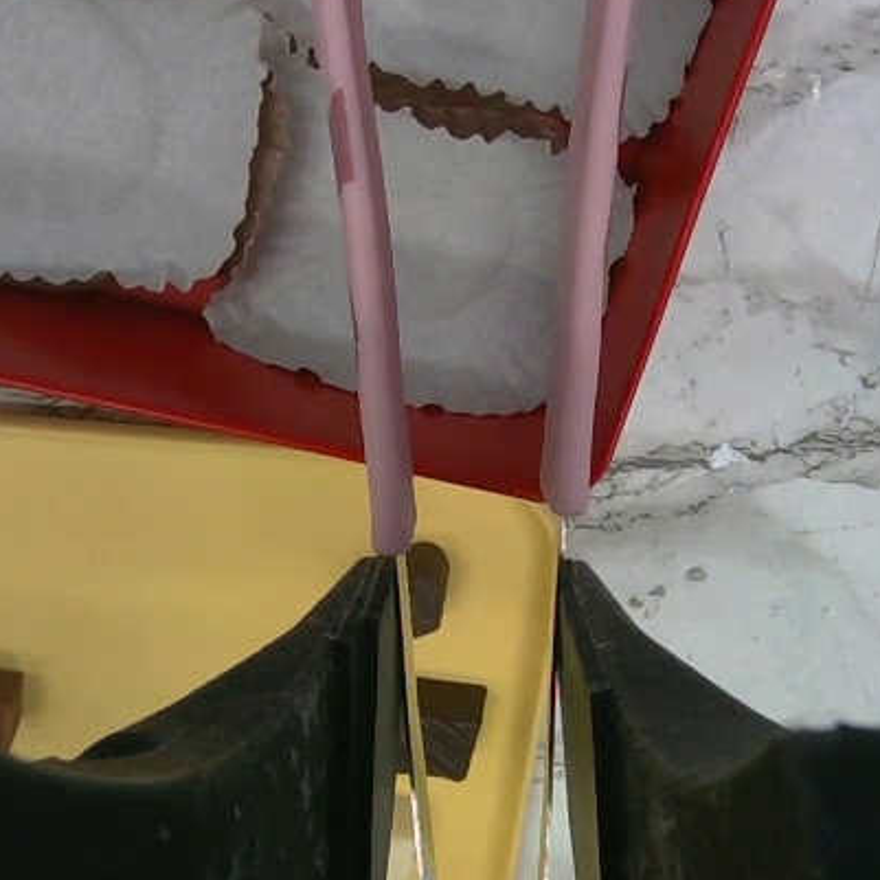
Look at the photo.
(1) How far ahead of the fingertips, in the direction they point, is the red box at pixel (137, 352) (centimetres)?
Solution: ~5 cm
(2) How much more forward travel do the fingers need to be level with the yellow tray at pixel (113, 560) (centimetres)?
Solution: ~5 cm
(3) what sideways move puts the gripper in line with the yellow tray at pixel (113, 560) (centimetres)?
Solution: left by 10 cm
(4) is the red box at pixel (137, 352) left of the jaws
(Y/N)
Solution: Y
